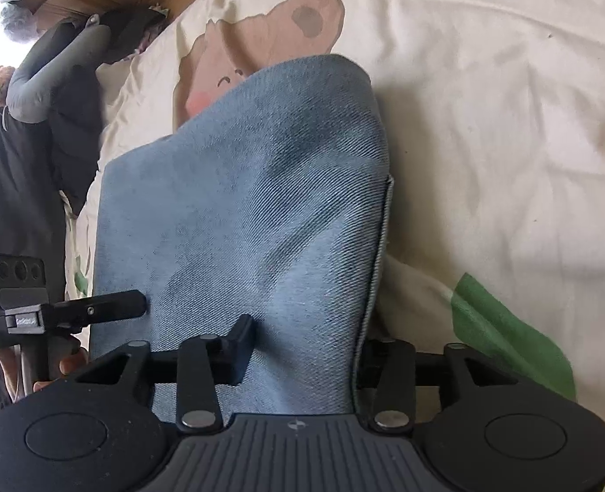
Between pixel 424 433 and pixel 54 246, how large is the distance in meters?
0.780

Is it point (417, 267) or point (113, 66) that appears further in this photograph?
point (113, 66)

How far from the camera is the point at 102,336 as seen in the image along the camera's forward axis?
195mm

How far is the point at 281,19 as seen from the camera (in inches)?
8.19

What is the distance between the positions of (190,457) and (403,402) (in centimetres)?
4.4

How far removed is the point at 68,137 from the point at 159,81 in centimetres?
22.9

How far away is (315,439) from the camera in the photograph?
53 millimetres

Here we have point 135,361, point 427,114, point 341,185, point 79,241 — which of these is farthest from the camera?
point 79,241

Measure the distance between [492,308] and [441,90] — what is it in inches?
3.83

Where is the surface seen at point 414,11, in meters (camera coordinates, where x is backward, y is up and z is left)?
(-0.139, 0.128, -0.061)

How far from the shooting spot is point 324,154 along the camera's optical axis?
118 mm

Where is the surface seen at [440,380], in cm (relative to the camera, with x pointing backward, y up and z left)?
(-8.1, -3.7, -3.9)

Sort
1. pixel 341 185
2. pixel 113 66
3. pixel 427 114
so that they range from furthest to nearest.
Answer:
pixel 113 66 > pixel 427 114 > pixel 341 185

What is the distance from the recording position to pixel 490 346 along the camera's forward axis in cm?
10.9

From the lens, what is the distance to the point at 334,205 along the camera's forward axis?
0.365 ft

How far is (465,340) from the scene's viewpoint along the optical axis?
11.7 cm

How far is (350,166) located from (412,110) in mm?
57

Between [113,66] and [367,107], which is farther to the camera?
[113,66]

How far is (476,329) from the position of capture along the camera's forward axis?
0.374 ft

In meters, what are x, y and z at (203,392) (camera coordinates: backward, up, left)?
(-0.066, -0.033, 0.022)

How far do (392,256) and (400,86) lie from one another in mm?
84

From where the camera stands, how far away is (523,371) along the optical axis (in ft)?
0.324

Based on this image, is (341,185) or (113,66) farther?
(113,66)
